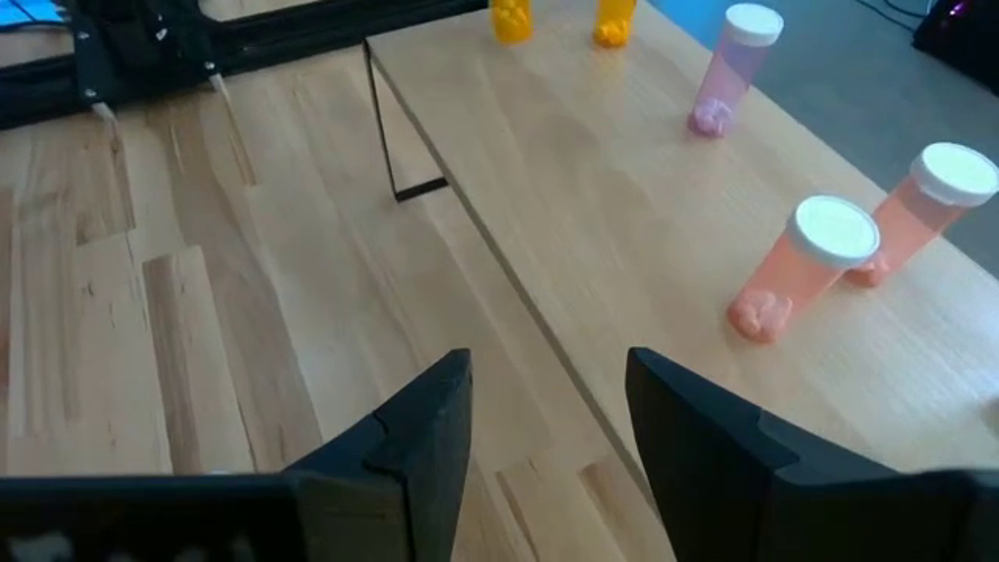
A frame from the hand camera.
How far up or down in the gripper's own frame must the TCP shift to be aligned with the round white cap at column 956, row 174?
2.9 centimeters up
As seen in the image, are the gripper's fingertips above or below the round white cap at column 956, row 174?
Below
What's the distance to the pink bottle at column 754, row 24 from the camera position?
Approximately 23.0 centimeters
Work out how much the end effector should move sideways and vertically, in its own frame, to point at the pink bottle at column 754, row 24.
10.1 centimeters right, then 8.5 centimeters up
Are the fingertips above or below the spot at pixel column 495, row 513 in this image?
Above
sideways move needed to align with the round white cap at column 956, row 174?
14.8 centimeters right
